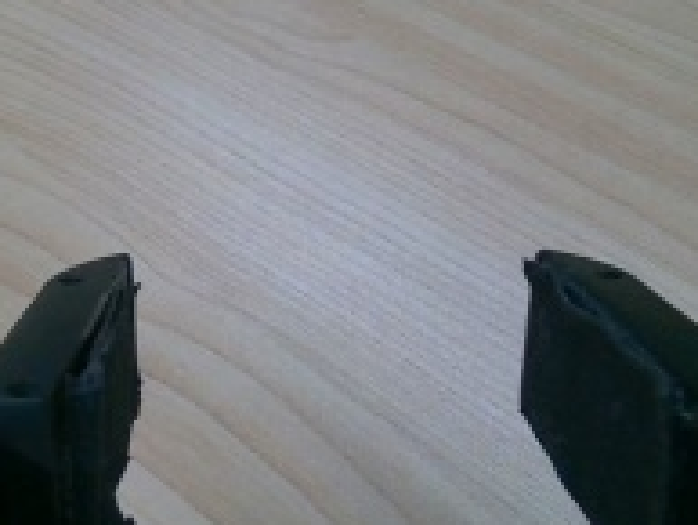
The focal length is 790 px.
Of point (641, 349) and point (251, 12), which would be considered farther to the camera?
point (251, 12)

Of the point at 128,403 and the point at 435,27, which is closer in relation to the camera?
the point at 128,403

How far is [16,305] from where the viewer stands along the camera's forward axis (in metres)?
0.210

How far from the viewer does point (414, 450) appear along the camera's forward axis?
0.603ft

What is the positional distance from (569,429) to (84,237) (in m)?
0.165

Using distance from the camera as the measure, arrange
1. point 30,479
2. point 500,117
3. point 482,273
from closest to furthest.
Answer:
point 30,479 < point 482,273 < point 500,117

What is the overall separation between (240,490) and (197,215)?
8.0cm

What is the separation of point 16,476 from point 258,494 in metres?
0.118

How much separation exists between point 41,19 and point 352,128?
0.126 metres

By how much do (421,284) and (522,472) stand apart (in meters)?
0.053

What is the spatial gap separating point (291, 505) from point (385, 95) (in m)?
0.125

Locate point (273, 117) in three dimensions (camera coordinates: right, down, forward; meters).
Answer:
(-0.024, -0.044, 0.240)

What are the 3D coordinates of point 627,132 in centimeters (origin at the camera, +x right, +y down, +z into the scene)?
(7.7, -3.6, 22.8)

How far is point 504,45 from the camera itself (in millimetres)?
248

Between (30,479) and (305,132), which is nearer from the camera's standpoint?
(30,479)

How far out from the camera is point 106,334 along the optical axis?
84 mm

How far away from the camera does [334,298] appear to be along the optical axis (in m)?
0.206

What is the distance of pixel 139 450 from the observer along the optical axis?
0.187 m

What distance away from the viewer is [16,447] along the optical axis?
67mm

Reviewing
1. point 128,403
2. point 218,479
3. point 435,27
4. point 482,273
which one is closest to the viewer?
point 128,403

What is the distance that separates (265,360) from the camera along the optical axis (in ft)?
0.648

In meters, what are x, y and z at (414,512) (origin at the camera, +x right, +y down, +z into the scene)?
(0.014, 0.055, 0.176)

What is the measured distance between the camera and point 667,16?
9.83 inches
